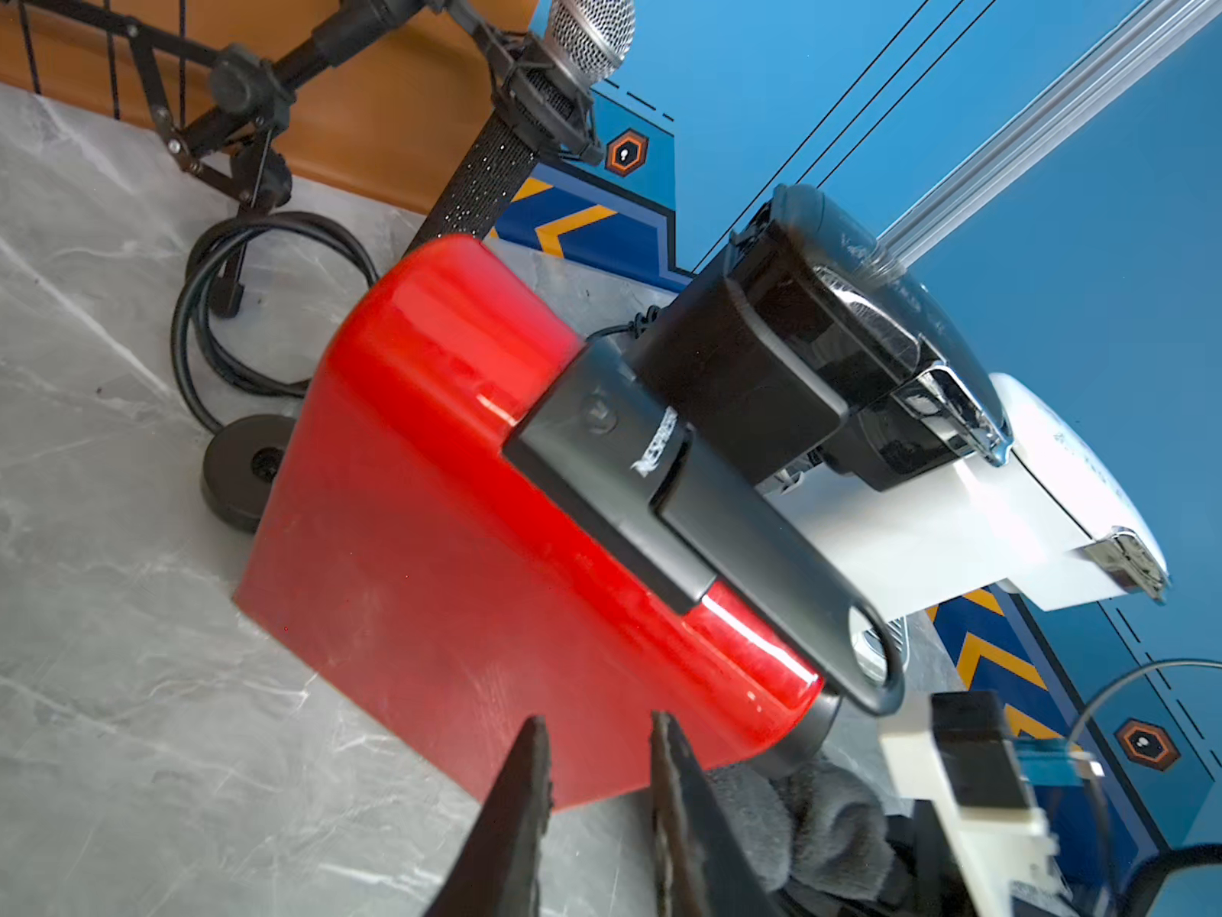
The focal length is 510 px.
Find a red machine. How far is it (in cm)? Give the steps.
Position in the image: (515, 555)
Edges: (312, 385), (762, 751)
Span in pixels = √((762 - 312)² + (751 - 385)²) = 580 px
True span ≈ 17.4 cm
Depth = focal length × true span / span in pixels = 510 × 17.4 / 580 = 15.3 cm
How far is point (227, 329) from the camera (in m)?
0.309
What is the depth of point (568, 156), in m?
0.326
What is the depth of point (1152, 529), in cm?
54.4
